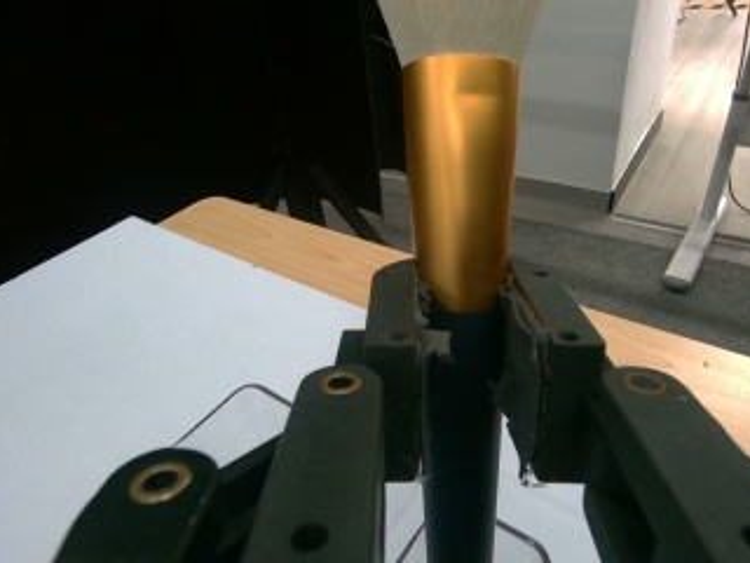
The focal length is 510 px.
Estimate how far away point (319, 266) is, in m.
0.474
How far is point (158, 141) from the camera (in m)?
1.115
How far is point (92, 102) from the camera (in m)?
0.972
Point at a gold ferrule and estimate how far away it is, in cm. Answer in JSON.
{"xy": [458, 87], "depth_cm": 7.8}
